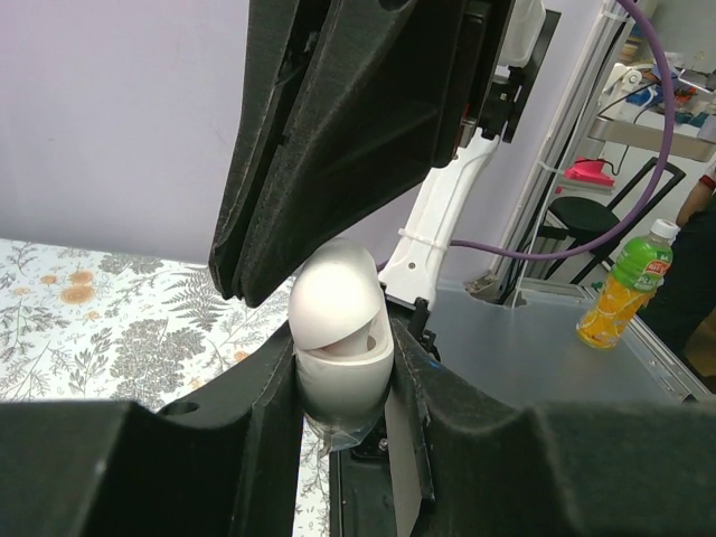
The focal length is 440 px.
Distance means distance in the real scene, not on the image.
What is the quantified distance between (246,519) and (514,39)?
405 mm

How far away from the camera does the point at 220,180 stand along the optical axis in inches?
26.63

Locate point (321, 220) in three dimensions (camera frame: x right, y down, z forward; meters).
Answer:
(-0.008, -0.015, 0.126)

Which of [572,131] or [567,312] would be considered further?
[567,312]

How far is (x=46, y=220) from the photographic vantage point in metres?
0.696

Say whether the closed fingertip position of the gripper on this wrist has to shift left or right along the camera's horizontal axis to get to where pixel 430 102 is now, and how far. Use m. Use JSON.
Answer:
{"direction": "right", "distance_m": 0.026}

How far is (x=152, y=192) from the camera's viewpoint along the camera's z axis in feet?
2.232

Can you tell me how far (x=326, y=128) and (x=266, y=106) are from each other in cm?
1.6

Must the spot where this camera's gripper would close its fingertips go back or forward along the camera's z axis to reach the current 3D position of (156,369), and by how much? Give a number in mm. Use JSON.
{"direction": "forward", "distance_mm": 360}

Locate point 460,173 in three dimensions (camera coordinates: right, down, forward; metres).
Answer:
(0.113, -0.101, 0.447)

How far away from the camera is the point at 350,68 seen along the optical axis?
0.332 ft

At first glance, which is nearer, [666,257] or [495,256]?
[666,257]

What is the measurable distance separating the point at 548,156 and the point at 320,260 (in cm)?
65.4

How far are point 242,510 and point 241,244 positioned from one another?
0.064m

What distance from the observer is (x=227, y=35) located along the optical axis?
570 mm

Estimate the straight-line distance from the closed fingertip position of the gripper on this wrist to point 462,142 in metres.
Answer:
0.075

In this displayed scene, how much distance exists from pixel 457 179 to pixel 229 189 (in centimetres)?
37.4

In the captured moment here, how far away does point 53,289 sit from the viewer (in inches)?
23.28

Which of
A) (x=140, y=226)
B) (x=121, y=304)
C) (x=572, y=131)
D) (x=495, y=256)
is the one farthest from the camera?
(x=495, y=256)

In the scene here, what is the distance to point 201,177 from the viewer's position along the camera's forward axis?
67.1 centimetres

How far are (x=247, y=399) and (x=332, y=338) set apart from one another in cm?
3.2

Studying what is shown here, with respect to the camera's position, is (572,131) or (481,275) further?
(481,275)

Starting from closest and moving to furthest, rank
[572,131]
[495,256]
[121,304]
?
[121,304] → [572,131] → [495,256]

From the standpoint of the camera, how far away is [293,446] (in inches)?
4.03

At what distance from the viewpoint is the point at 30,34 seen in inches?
22.05

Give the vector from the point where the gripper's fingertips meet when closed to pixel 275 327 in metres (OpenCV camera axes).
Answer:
(-0.100, 0.058, 0.460)

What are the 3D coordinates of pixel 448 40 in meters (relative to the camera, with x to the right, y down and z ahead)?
(0.027, -0.063, 0.118)
